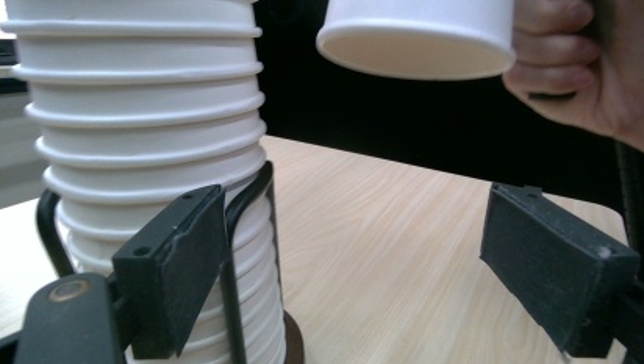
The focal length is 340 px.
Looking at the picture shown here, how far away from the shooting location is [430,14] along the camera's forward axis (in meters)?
0.114

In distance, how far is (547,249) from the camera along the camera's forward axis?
75 mm

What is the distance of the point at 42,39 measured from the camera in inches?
3.94

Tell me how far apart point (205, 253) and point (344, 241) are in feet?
0.860

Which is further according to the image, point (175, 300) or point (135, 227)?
point (135, 227)

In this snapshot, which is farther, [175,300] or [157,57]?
[157,57]

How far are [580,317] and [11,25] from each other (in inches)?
6.44

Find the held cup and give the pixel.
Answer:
(416, 33)

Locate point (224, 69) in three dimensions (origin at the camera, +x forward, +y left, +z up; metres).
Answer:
(0.118, 0.034, 0.039)

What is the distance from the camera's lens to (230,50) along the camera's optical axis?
121 mm

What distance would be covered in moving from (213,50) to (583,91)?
20.0cm

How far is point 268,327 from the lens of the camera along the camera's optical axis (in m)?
0.174

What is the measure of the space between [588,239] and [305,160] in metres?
0.500

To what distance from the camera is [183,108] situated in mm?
113

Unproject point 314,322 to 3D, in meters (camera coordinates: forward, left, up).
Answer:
(0.244, 0.005, -0.101)

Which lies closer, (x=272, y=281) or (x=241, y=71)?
(x=241, y=71)

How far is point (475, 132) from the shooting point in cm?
74.8

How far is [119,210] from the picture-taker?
0.117m
